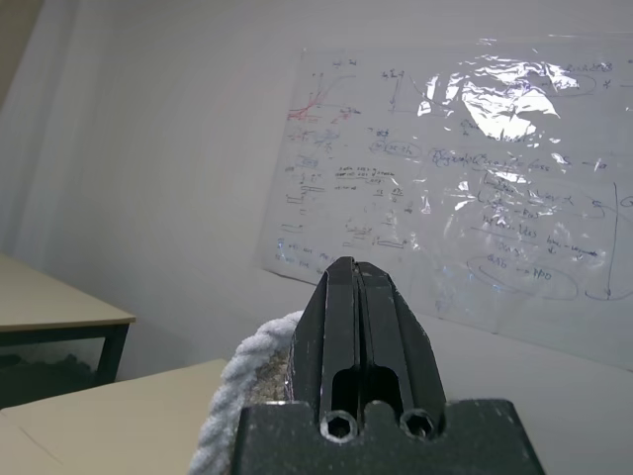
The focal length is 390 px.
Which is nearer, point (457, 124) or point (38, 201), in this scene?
point (457, 124)

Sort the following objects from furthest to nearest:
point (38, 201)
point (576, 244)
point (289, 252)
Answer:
point (38, 201)
point (289, 252)
point (576, 244)

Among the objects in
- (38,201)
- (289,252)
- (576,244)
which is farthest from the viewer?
(38,201)

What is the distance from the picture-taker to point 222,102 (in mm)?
1757

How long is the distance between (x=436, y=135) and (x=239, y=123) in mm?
845

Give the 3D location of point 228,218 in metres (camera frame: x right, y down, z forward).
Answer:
(-0.353, -0.085, 1.663)

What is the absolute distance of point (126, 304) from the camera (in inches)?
73.81

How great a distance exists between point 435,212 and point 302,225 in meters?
0.497

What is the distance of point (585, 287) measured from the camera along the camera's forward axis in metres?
1.079

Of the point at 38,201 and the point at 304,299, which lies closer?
the point at 304,299

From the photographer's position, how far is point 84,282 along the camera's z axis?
2010 millimetres

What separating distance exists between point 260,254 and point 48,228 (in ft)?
4.486

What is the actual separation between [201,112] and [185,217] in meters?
0.496

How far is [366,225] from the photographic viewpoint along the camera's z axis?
4.549 feet

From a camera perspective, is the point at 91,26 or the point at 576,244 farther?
the point at 91,26

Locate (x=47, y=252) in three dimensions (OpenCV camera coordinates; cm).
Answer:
(-147.1, 8.2, 214.7)

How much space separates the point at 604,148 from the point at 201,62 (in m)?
1.655

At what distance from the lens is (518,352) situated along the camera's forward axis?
113.1 cm

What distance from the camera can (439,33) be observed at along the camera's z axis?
136.2cm

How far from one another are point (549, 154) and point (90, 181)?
83.22 inches

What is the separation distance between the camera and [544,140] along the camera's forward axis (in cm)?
117.3

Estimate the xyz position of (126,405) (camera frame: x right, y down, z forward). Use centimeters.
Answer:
(-37.5, 33.7, 77.8)

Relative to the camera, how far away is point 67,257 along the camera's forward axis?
207.9 cm
